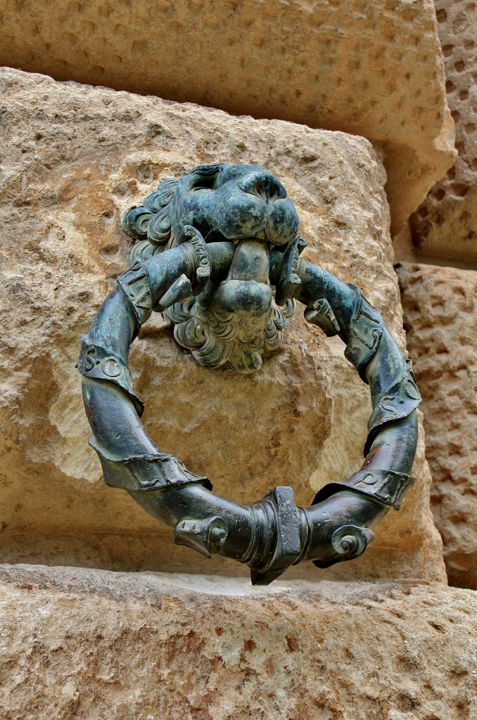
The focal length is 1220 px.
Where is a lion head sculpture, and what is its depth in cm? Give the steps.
Pixel: (246, 280)
Opposite edges: (206, 166), (242, 371)
Size in the image = √((242 − 206)² + (371 − 166)²) = 208 px
True size ≈ 28.1 cm
Distance from the camera = focal length × true size ÷ size in the image = 1220 × 28.1 ÷ 208 = 164.8 cm
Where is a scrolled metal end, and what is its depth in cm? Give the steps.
Pixel: (347, 544)
Opposite edges: (316, 566), (369, 529)
Size in the image = √((369 − 316)² + (566 − 529)²) = 65 px
True size ≈ 7.7 cm
Distance from the camera = focal length × true size ÷ size in the image = 1220 × 7.7 ÷ 65 = 144.5 cm
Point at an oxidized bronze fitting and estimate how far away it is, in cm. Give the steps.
Pixel: (233, 324)
Opposite edges: (178, 180), (319, 566)
Size in the image = √((319 − 178)² + (566 − 180)²) = 411 px
True size ≈ 53.1 cm
Distance from the camera = focal length × true size ÷ size in the image = 1220 × 53.1 ÷ 411 = 157.6 cm
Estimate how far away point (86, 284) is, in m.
1.704
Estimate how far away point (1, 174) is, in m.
1.754
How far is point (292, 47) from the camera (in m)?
2.028
